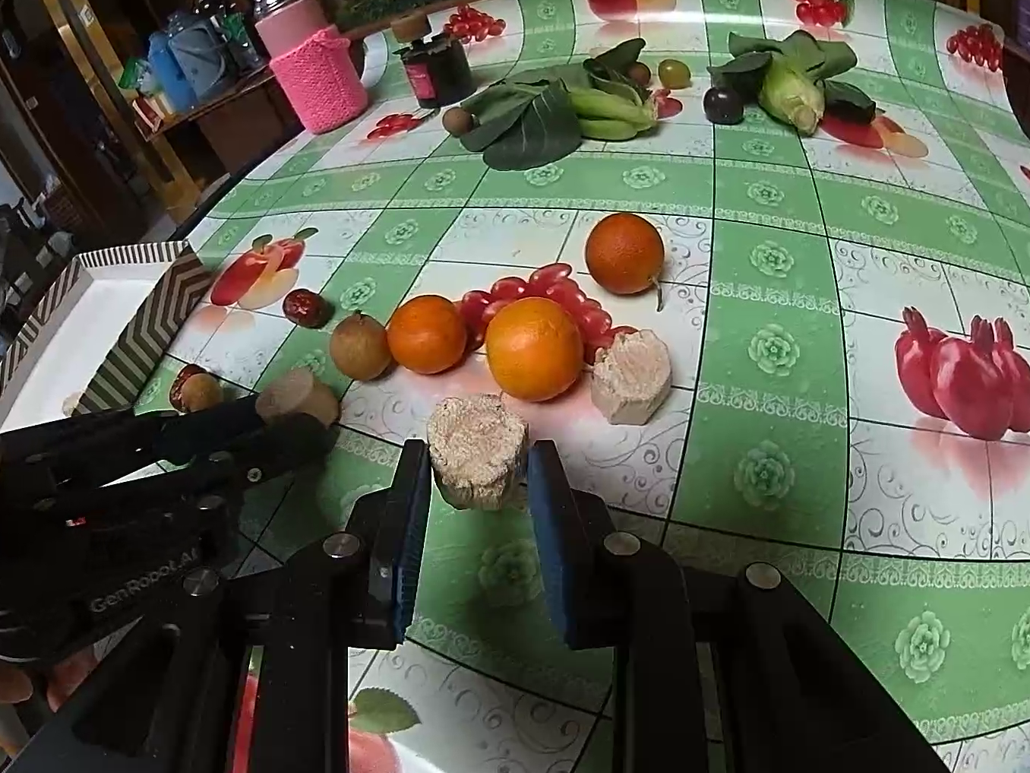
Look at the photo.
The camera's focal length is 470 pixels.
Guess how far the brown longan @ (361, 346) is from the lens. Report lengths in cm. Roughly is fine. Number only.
18
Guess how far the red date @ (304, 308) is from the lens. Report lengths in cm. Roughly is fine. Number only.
22
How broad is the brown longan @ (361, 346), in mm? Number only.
26
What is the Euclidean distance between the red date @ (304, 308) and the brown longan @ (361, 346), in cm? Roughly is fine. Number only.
6
